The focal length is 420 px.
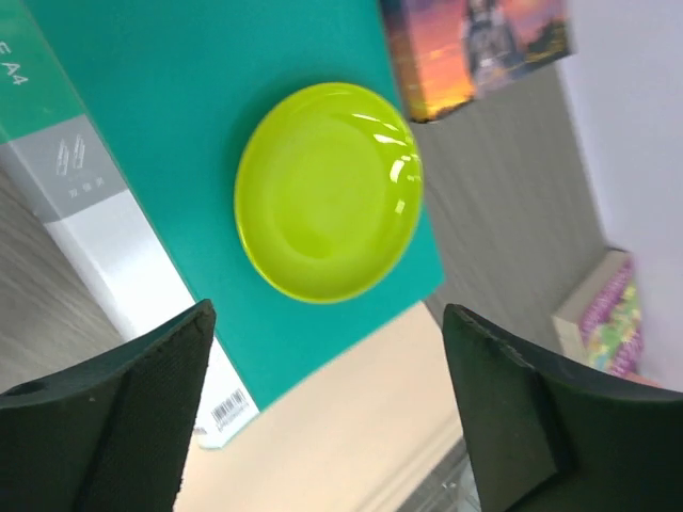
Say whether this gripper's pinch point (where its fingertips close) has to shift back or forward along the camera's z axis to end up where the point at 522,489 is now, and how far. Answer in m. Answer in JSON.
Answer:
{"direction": "back", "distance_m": 0.060}

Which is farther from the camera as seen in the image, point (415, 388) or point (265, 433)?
point (415, 388)

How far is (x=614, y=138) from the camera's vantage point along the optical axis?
1.407ft

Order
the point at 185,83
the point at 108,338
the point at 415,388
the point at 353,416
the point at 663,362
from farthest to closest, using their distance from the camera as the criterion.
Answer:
the point at 663,362 → the point at 415,388 → the point at 353,416 → the point at 108,338 → the point at 185,83

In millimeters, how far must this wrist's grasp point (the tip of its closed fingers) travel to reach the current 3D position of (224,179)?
146

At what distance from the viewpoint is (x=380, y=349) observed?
0.372m

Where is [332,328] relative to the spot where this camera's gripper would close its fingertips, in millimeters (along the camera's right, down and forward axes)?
(-5, 38, 187)

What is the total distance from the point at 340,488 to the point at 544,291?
0.314m

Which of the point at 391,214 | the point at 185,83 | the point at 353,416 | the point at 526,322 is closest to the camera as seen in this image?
the point at 185,83

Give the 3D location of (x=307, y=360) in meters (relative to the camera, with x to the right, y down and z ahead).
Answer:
(-0.028, 0.081, 0.332)

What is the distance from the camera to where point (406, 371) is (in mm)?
394

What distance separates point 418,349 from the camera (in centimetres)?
39.5

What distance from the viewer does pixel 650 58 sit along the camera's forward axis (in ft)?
1.157

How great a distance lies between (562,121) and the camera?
42.9 cm

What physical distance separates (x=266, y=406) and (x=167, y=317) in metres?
0.111

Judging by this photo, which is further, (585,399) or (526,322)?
(526,322)

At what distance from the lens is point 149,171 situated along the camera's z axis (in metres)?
0.235

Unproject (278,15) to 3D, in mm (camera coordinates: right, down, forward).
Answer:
(-39, -147, 251)

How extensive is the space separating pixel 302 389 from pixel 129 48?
263mm

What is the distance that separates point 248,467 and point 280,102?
278 millimetres

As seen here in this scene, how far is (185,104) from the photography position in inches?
9.28

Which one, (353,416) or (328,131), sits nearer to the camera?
(328,131)

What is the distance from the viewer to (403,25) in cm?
28.2

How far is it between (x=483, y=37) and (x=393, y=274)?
19.6 cm

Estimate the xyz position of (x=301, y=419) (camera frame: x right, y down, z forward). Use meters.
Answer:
(-0.034, 0.135, 0.349)

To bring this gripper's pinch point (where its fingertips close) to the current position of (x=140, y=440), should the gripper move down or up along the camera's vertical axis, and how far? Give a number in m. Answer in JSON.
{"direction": "down", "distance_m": 0.022}

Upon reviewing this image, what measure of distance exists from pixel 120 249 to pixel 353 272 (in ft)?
0.527
